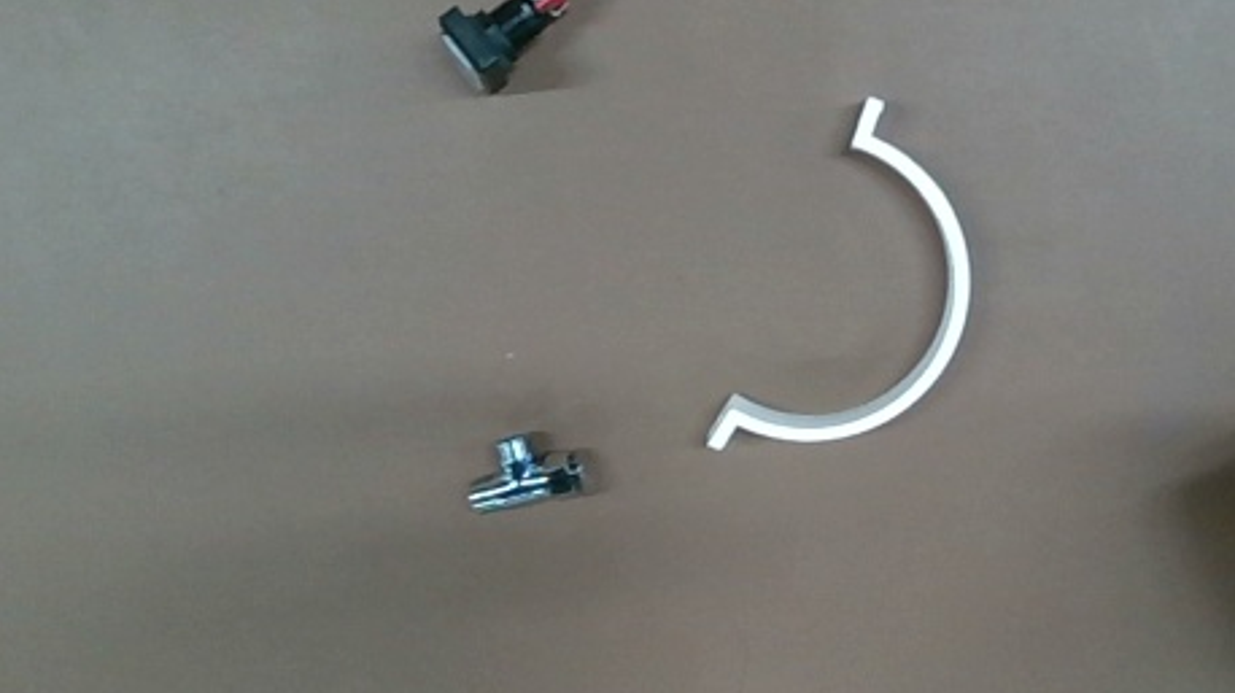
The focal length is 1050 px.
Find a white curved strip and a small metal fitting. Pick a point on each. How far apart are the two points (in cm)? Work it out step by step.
White curved strip: pixel (958, 281), depth ≈ 52.9 cm
Small metal fitting: pixel (527, 475), depth ≈ 55.2 cm
Difference across the image ≈ 24.5 cm
Depth difference = 55.2 - 52.9 = 2.3 cm
Total distance = sqrt(difference across the image^2 + depth difference^2) = sqrt(24.5^2 + 2.3^2) = 24.6 cm
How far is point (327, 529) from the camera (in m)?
0.576
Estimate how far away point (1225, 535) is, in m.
0.556
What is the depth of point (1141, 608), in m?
0.564
